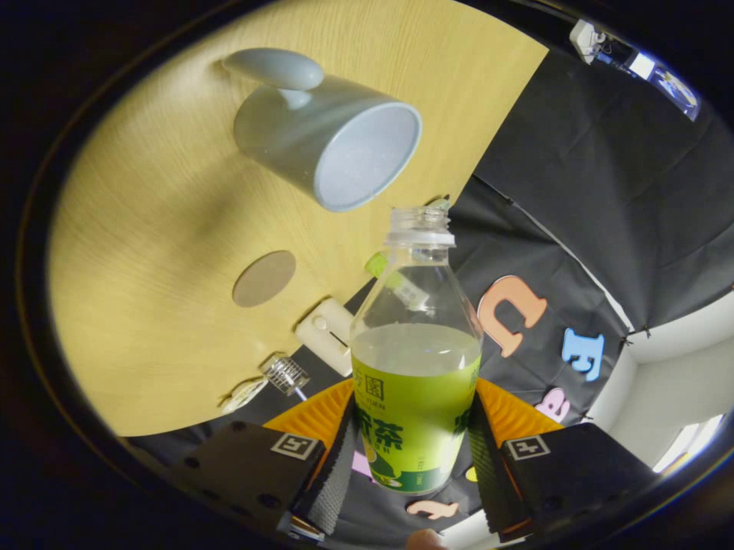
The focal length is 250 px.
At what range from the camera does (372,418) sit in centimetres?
9.5

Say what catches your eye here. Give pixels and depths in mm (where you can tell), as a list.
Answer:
- cup (335, 142)
- bottle (414, 366): 86 mm

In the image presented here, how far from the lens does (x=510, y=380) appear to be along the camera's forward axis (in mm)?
760

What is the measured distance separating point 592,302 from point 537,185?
0.72 meters

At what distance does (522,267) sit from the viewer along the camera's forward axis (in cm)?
84.0

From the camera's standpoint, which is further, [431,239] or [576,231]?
[576,231]

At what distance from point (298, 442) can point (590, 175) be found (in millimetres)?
1053

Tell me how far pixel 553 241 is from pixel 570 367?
0.69 metres

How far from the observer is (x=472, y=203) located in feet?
2.93

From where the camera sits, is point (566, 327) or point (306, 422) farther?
point (566, 327)

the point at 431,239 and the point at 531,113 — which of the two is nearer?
the point at 431,239

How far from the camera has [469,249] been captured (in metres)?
0.85

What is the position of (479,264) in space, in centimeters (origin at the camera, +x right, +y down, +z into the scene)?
(41.0, -4.6, 84.3)

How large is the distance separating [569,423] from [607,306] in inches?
29.80

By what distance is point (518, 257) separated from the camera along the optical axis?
2.778 feet

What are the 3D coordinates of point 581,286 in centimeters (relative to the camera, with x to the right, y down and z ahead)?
(98.8, 6.0, 82.6)

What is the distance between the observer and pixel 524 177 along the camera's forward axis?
30.50 inches

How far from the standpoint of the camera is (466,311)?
9.7 centimetres
